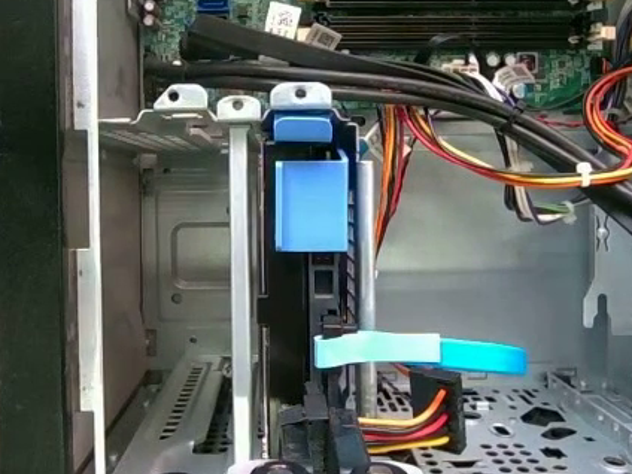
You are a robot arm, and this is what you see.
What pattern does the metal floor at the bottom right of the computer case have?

Punched holes of various shapes

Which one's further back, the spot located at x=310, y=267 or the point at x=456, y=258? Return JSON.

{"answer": "point at x=456, y=258"}

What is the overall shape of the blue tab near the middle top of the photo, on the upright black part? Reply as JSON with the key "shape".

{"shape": "rectangular"}

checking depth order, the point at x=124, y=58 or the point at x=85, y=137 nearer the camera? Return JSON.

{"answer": "point at x=85, y=137"}

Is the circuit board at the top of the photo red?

No, it's green.

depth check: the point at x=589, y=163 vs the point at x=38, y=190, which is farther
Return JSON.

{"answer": "point at x=589, y=163"}

